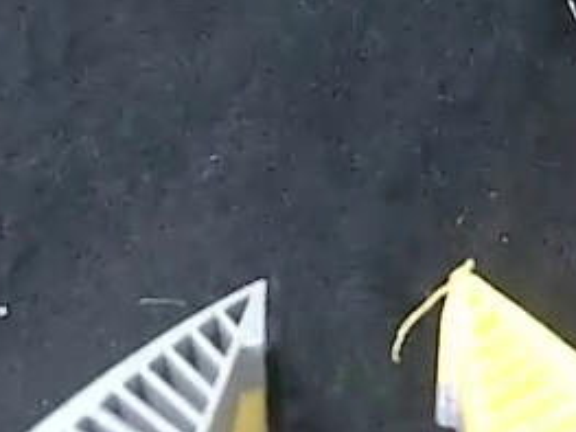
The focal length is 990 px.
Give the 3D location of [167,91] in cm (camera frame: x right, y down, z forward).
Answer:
(-2.3, -2.3, 18.7)

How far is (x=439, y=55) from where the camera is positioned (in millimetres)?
178

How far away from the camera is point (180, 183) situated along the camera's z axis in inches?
7.12

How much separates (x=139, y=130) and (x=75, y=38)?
2.4 centimetres

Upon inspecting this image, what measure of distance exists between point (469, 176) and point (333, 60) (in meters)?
0.034

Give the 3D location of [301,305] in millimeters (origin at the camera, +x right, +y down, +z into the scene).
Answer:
(2, 15, 170)

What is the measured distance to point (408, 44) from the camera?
7.08 inches

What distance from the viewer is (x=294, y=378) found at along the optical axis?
0.167 m

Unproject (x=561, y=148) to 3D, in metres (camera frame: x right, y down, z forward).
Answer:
(0.047, -0.012, 0.169)

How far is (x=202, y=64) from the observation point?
187mm

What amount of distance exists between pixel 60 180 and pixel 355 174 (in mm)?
55

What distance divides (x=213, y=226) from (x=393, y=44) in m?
0.047

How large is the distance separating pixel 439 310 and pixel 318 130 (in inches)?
1.54

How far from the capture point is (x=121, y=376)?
11.4 cm

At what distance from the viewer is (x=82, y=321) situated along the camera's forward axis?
0.581ft

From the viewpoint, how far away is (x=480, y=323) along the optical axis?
128 mm

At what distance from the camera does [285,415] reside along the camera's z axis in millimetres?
166
